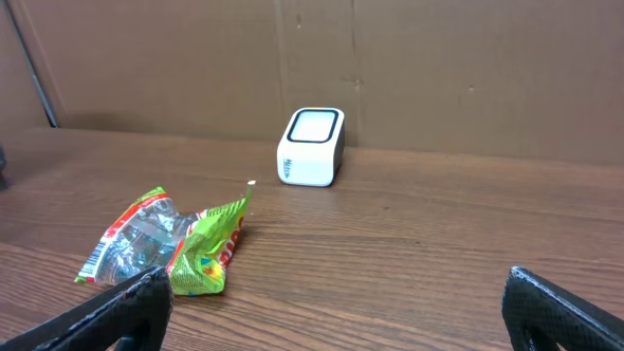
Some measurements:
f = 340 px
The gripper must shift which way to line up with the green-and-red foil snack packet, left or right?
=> left
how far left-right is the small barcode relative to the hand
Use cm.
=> 24.0 cm left
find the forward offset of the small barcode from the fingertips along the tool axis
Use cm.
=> approximately 18.2 cm
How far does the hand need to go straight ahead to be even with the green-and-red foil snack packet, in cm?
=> approximately 22.7 cm
